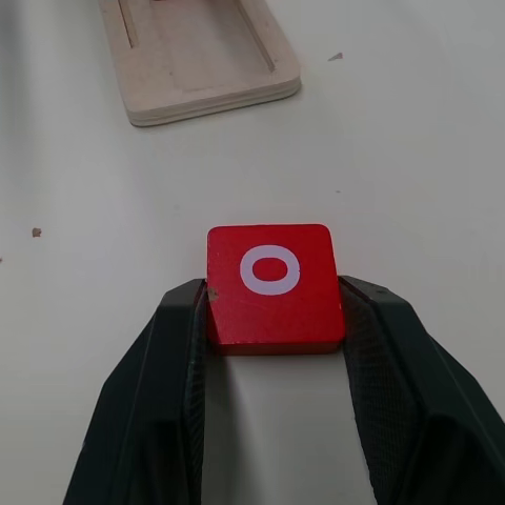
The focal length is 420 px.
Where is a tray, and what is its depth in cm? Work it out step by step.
Pixel: (199, 59)
Edge pixels: (114, 66), (280, 30)
Size in pixels = sqrt((280 - 114)**2 + (66 - 30)**2) = 170 px
Real size ~ 6.3 cm
Depth = focal length * real size / size in pixels = 420 * 6.3 / 170 = 15.6 cm
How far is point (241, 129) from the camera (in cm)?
13.8
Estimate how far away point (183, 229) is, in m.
0.120
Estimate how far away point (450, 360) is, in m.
0.066
